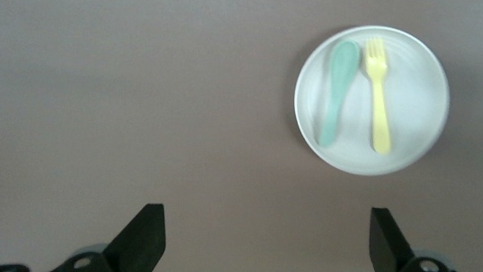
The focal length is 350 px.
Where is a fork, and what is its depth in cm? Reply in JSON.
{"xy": [375, 59], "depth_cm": 45.9}
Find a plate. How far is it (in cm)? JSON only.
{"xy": [415, 84], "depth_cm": 47.2}
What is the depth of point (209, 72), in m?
0.483
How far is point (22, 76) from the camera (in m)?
0.496
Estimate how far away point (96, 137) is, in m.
0.512
